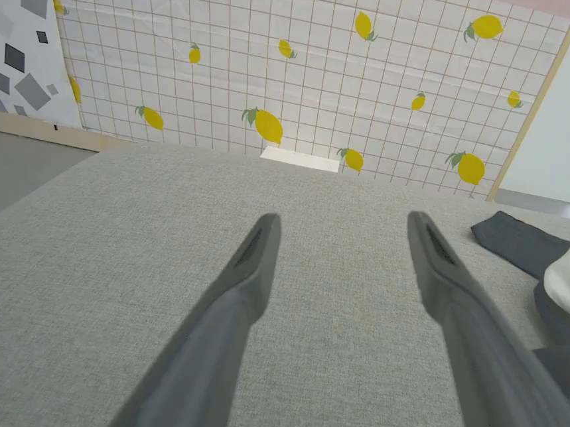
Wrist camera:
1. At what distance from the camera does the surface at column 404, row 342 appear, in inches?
around 9 in
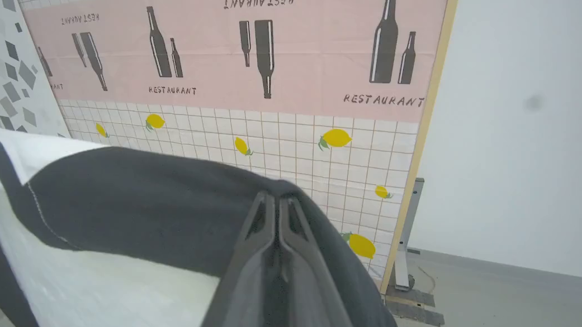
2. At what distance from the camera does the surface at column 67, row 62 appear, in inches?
around 35 in
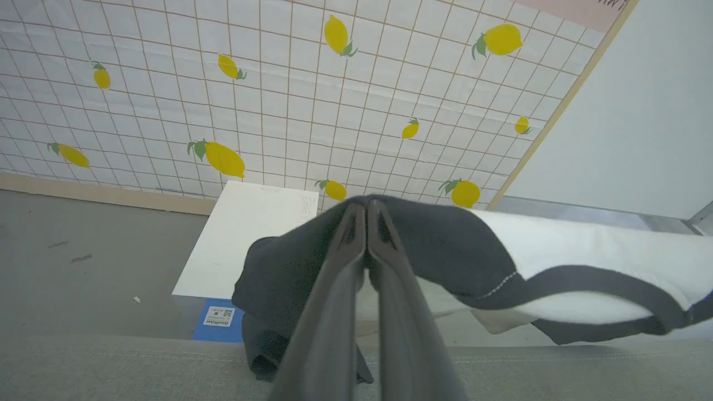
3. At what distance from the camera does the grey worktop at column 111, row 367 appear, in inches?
around 8 in
